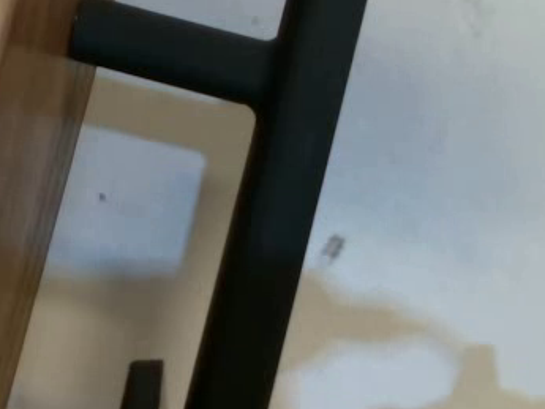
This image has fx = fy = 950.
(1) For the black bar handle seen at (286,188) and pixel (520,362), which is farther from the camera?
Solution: pixel (520,362)
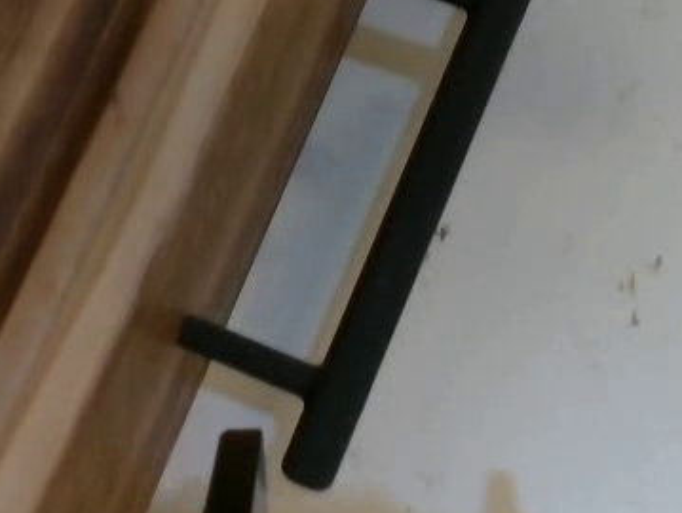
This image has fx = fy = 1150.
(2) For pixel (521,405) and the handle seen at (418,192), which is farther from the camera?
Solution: pixel (521,405)
